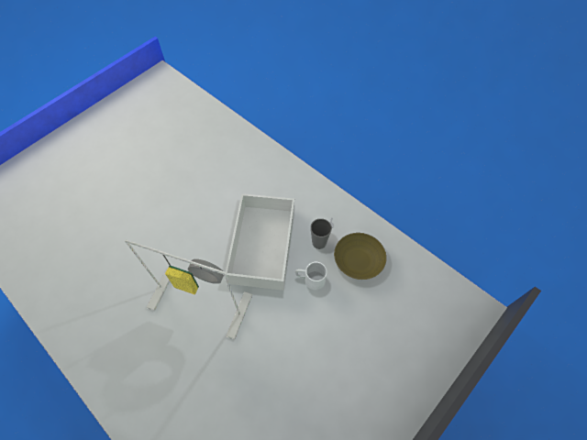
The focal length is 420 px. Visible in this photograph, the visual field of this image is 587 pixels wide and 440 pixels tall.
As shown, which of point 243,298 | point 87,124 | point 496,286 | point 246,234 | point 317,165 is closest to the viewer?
point 243,298

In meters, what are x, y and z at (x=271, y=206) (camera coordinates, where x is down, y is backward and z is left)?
(-0.049, -1.559, 0.084)

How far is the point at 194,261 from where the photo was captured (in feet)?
3.642

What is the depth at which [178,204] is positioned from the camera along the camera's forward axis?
1.589 meters

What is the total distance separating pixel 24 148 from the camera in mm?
1723

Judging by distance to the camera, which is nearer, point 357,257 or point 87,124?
point 357,257

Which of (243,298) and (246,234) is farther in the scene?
(246,234)

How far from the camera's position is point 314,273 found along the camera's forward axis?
56.88 inches

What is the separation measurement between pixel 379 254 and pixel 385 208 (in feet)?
3.351

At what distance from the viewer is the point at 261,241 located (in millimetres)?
1507

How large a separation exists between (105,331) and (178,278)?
0.412 meters

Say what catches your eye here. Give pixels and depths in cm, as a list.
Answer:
- bin (260,242): 150.5 cm
- mug (315,274): 144.3 cm
- sponge (182,280): 114.2 cm

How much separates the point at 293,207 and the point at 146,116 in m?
0.838

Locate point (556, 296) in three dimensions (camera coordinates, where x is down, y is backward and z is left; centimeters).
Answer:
(38.8, -217.8, -132.6)

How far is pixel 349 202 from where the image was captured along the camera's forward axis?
5.235 ft

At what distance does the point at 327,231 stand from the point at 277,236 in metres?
0.189

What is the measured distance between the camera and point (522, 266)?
7.418ft

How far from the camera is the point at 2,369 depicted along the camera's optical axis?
6.478 feet
